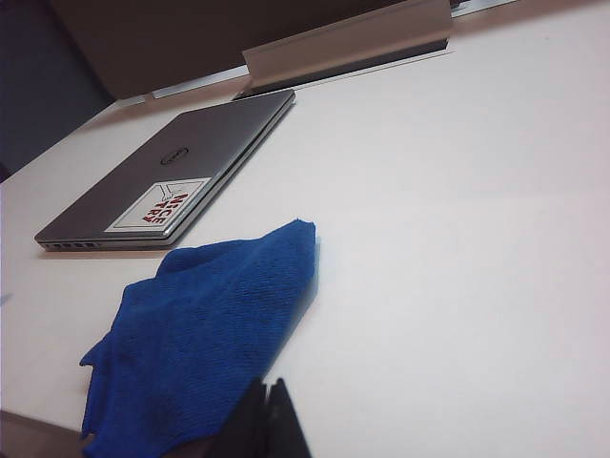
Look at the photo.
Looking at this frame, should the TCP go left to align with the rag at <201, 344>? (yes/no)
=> Yes
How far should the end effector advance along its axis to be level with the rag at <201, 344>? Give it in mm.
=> 129
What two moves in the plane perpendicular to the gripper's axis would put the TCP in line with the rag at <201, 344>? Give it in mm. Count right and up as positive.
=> -62, -122
